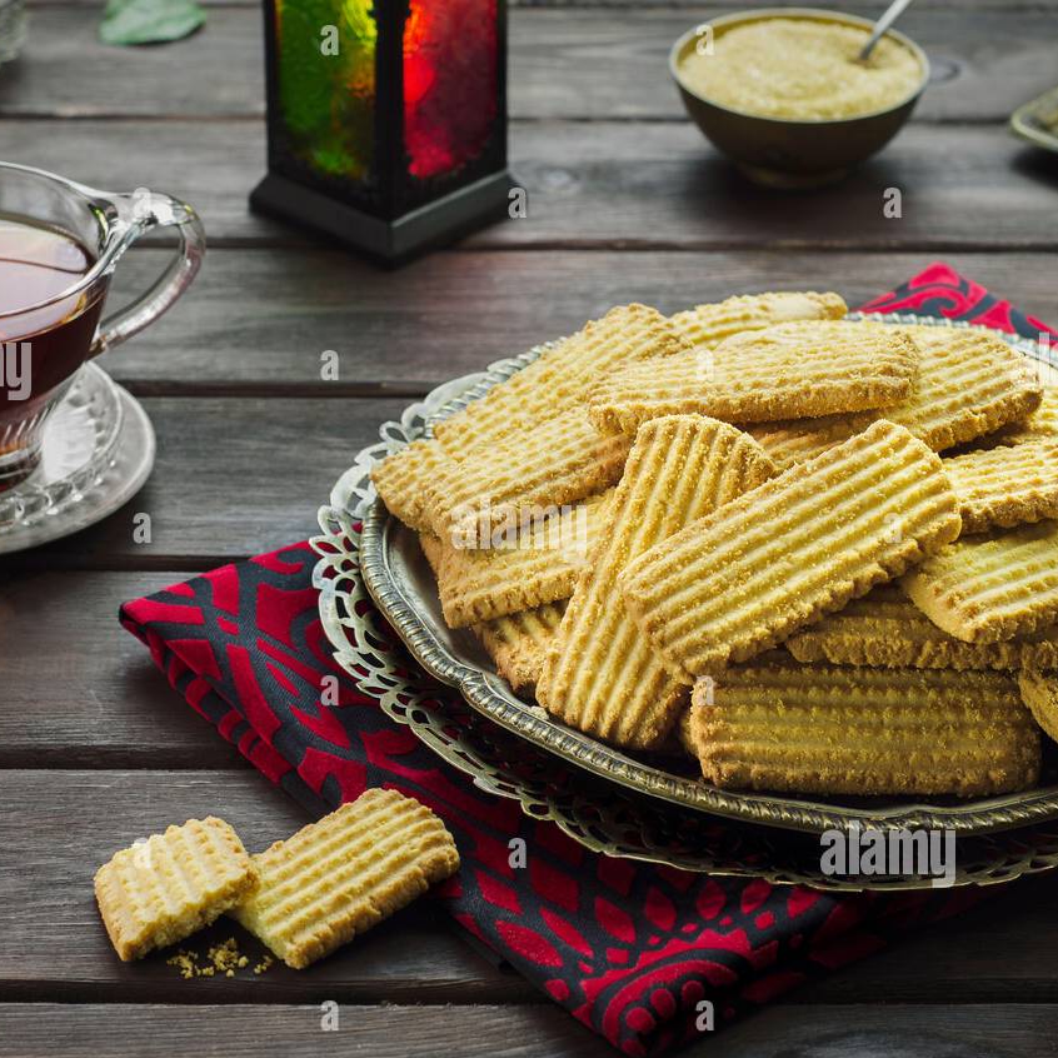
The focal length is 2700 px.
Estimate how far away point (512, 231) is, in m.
0.962
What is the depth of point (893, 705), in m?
0.664
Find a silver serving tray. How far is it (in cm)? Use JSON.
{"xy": [667, 779], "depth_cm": 65.3}
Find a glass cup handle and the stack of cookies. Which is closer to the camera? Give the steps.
Glass cup handle: at (171, 279), depth: about 81.5 cm
Stack of cookies: at (828, 547), depth: about 66.4 cm
Compare the depths: 66.4 < 81.5
Answer: stack of cookies
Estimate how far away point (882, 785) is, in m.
0.655
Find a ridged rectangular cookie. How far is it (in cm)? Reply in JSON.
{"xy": [864, 732], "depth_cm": 65.8}
